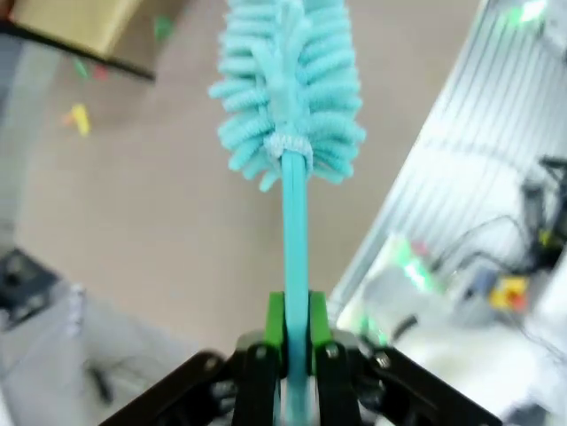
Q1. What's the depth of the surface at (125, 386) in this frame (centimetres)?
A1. About 170.2 cm

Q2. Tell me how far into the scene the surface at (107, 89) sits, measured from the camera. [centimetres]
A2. About 42.3 cm

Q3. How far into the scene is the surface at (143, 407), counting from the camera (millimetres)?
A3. About 75 mm

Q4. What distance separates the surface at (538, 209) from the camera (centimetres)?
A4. About 58.6 cm

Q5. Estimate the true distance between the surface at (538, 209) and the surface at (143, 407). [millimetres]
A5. About 810 mm

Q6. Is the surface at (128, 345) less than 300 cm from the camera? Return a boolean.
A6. True

